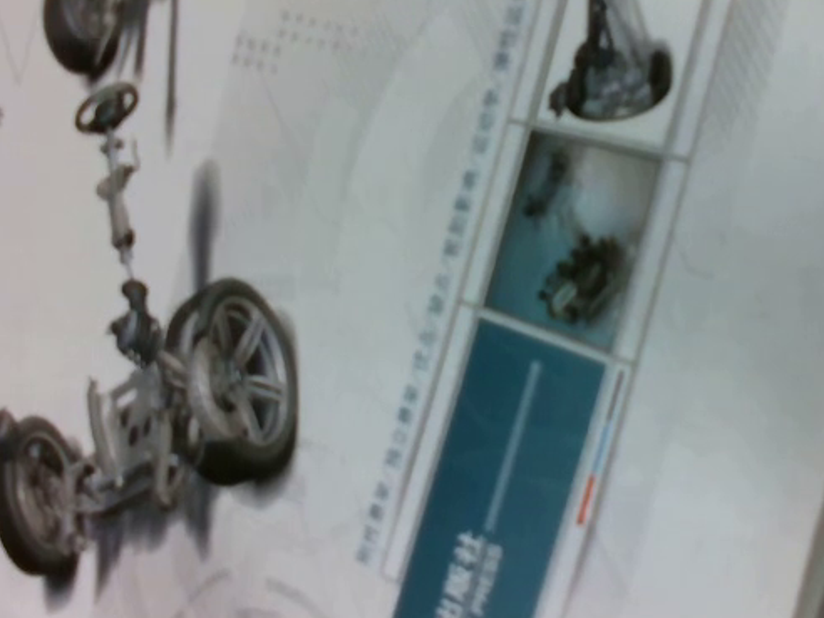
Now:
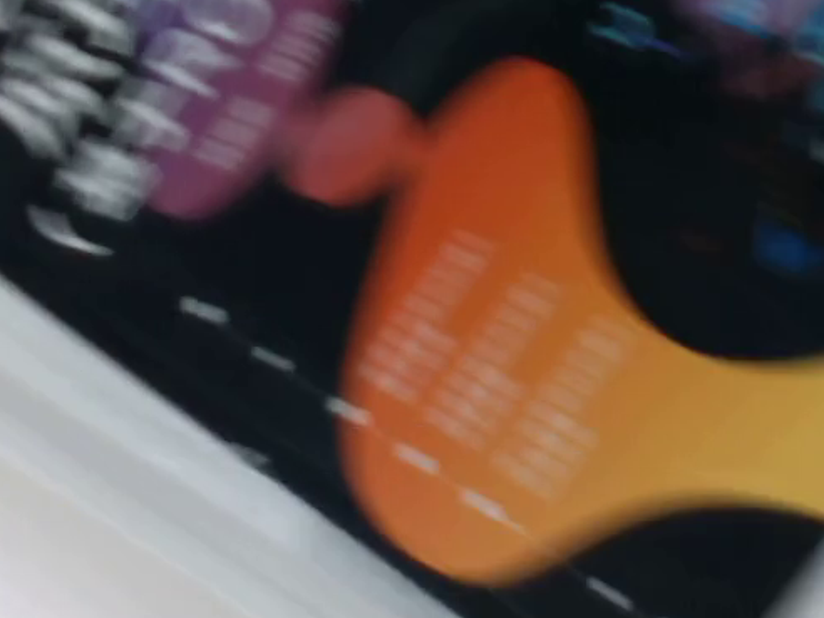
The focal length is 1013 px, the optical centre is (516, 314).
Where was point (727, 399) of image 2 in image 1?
out of view
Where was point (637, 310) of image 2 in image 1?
out of view
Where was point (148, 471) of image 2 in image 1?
out of view
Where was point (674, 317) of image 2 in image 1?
out of view
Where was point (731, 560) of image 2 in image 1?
out of view
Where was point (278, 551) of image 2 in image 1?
out of view
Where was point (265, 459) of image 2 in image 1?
out of view
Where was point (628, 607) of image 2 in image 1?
out of view
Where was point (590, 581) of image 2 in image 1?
out of view
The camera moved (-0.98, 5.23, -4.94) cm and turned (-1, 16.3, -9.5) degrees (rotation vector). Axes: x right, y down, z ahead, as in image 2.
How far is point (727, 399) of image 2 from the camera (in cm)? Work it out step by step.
Same point in image 1: out of view, so can't triangulate
Estimated depth ≈ 17.9 cm
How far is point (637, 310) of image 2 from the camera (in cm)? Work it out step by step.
Same point in image 1: out of view, so can't triangulate
Estimated depth ≈ 18.3 cm
